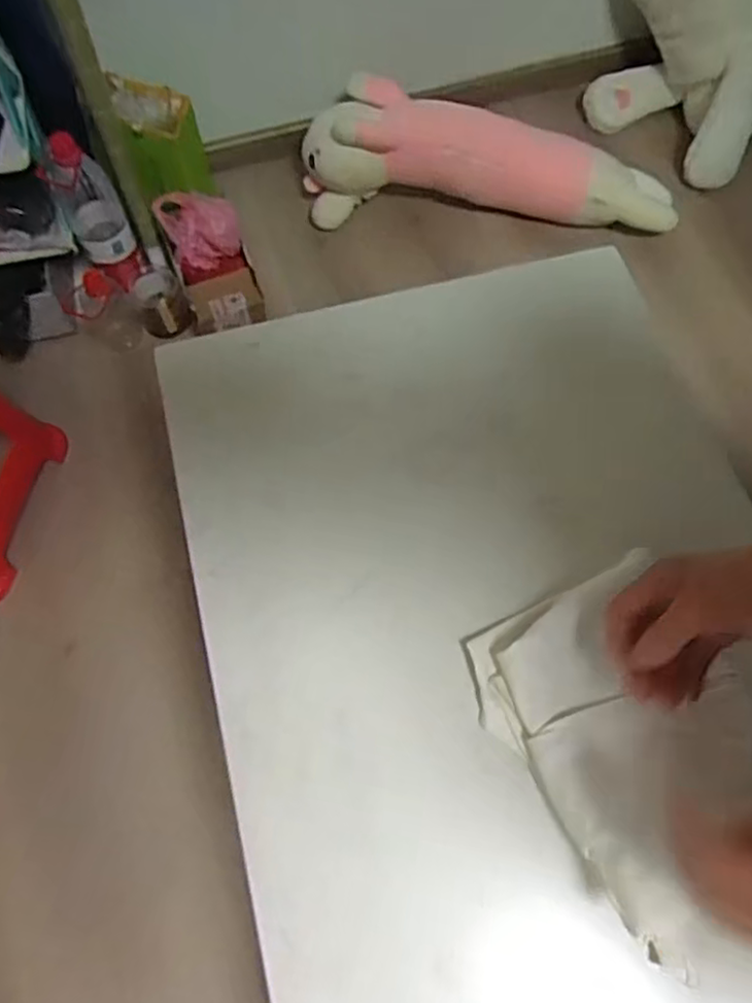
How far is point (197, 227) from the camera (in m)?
1.066
